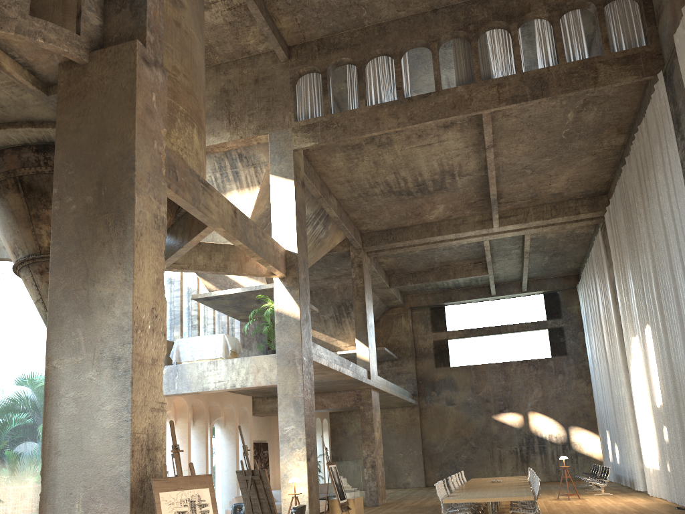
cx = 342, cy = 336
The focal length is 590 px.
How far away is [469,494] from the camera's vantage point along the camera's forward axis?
38.5 feet

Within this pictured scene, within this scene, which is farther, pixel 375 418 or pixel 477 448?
pixel 477 448

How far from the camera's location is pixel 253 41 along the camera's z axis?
46.6 feet

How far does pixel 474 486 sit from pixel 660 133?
867 centimetres

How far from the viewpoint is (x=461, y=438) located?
91.5 ft

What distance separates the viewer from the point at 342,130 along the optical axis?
13.6 metres

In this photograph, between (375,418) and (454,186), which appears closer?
(454,186)

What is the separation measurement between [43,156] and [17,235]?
131cm

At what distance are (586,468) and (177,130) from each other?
76.7 ft

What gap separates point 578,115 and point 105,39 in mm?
11217

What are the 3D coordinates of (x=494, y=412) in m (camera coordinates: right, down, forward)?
(7.14, 3.58, 27.70)

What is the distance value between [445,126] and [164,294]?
9993 mm

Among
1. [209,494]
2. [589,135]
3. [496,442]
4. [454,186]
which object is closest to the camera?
[209,494]

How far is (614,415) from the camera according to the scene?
68.7ft

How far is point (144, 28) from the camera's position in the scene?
701 cm

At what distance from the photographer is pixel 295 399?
41.8 ft

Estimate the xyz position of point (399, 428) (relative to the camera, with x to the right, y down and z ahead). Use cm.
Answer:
(274, 446, 2848)

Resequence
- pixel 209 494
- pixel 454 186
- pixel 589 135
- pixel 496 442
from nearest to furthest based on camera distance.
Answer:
pixel 209 494
pixel 589 135
pixel 454 186
pixel 496 442

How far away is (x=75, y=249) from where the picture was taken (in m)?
6.48

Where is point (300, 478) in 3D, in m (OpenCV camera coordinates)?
(-0.88, 3.00, 12.39)

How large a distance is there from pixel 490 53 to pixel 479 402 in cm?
1780

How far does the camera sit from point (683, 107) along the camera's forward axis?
11.0 m
